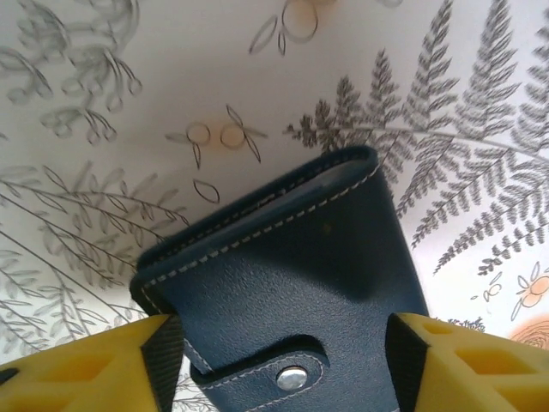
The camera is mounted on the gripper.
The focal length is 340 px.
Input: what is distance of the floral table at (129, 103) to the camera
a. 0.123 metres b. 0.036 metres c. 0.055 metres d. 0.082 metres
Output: d
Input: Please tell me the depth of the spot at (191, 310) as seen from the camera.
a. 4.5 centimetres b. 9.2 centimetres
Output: b
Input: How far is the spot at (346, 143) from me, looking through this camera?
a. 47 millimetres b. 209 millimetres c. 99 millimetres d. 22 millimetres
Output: c
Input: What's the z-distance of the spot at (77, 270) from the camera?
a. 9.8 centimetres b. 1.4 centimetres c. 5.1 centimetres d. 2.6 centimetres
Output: a
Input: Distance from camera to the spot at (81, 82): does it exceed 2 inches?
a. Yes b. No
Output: a
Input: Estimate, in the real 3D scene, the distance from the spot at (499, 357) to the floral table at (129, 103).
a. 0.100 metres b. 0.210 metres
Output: a
